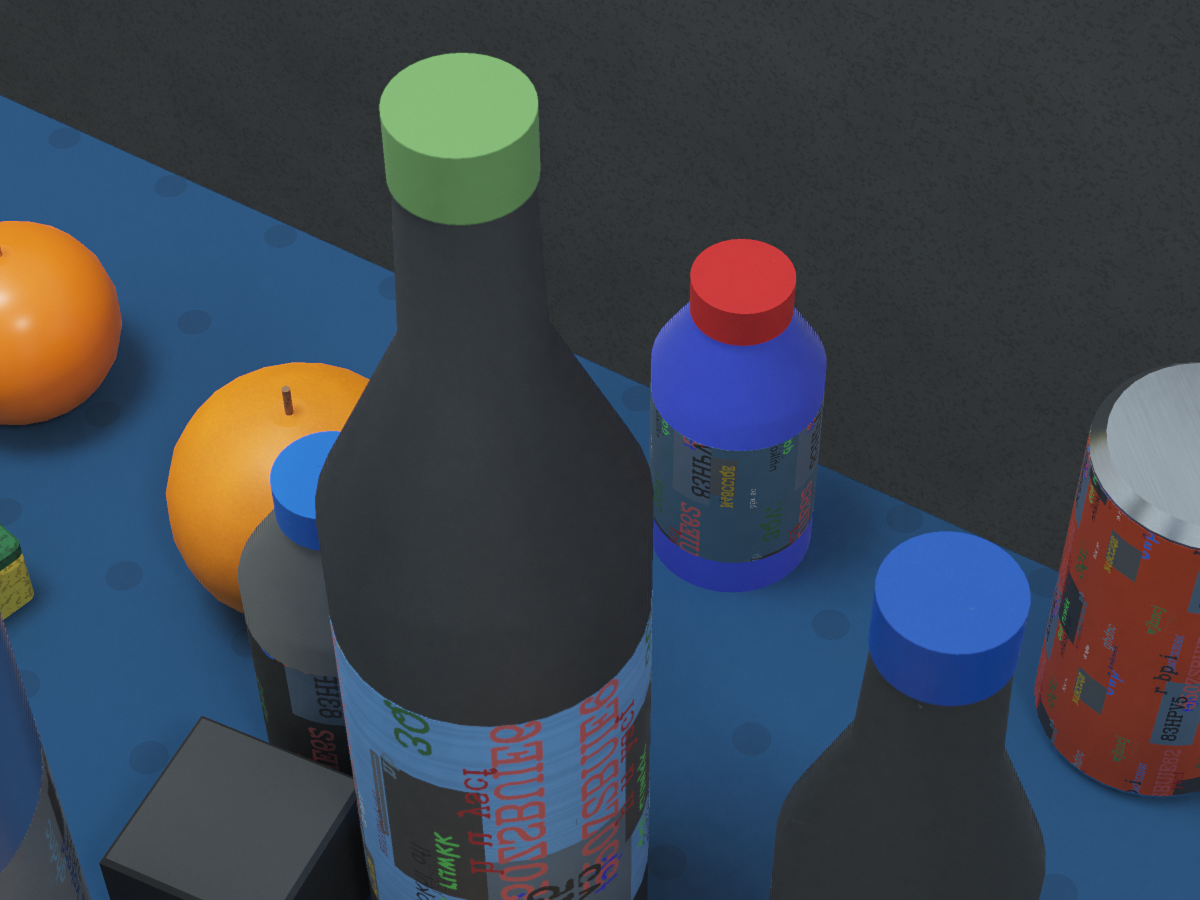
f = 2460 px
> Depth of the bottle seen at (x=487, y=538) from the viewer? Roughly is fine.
20 inches
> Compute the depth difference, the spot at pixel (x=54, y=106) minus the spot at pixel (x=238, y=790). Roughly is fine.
29 inches
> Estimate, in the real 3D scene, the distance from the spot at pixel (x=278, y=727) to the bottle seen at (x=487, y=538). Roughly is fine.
8 inches
